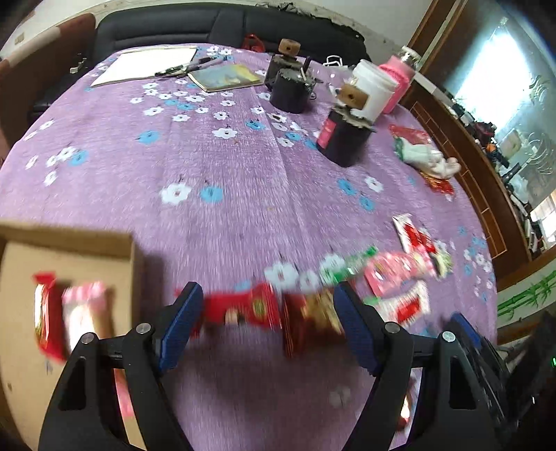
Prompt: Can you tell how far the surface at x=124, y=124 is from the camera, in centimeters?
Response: 19.3cm

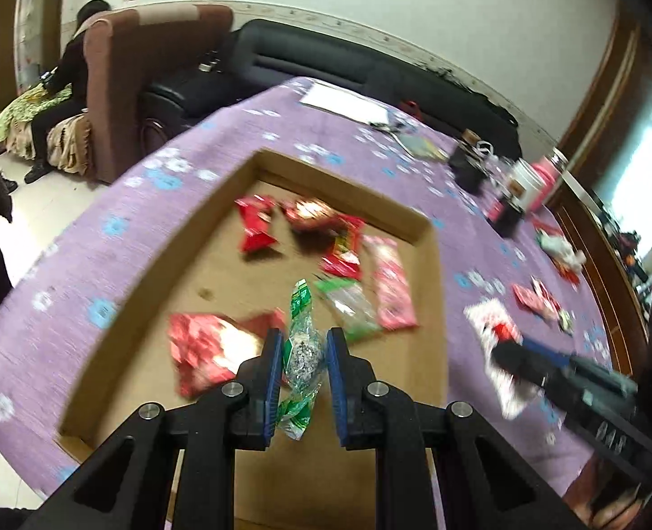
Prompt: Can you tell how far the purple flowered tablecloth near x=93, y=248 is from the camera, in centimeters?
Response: 16.5cm

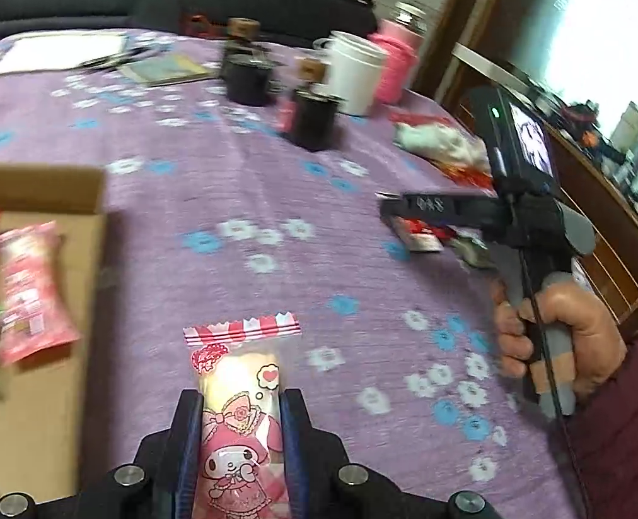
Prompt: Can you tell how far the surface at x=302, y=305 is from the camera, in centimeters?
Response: 24.7cm

